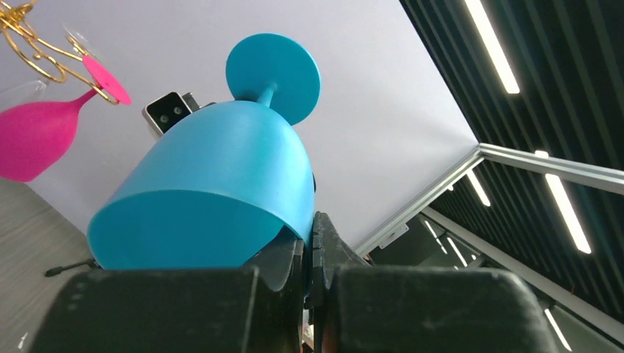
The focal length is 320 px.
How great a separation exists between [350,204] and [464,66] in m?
2.17

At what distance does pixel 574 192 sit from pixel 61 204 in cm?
312.0

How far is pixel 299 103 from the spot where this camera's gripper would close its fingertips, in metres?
0.11

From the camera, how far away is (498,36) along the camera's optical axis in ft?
6.72

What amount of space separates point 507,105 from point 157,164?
278.5cm

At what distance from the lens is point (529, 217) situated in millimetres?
3170

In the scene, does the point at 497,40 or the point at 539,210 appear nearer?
the point at 497,40

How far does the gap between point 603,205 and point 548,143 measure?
0.63 metres

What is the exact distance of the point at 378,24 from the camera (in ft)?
2.56

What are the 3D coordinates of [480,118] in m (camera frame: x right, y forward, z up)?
(1.456, 2.722, 0.511)

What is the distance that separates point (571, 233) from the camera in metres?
2.68

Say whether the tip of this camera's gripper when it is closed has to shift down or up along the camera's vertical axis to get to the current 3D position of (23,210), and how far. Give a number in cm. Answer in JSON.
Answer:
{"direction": "down", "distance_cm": 4.6}

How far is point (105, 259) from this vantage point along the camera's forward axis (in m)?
0.12

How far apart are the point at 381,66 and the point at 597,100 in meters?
1.73

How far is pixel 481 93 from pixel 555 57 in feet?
2.31

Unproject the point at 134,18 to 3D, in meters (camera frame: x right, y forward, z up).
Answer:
(-0.374, 0.662, 0.334)

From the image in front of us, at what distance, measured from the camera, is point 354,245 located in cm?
90.9

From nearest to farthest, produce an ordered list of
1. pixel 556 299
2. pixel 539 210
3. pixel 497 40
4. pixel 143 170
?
pixel 143 170 → pixel 497 40 → pixel 539 210 → pixel 556 299

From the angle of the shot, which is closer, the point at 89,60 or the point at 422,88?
the point at 89,60

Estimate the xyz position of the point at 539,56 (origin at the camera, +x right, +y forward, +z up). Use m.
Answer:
(1.391, 1.926, 0.742)

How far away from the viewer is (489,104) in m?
2.52

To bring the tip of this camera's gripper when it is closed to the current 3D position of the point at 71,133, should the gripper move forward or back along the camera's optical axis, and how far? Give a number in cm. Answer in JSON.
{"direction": "forward", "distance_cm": 26.2}

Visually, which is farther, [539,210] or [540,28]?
[539,210]

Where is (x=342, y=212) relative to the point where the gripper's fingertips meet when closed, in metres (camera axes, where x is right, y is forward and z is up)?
(0.088, 0.730, -0.080)

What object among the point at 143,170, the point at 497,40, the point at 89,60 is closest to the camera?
the point at 143,170

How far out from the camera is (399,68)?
819 millimetres

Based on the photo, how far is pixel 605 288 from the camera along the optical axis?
2.88 m
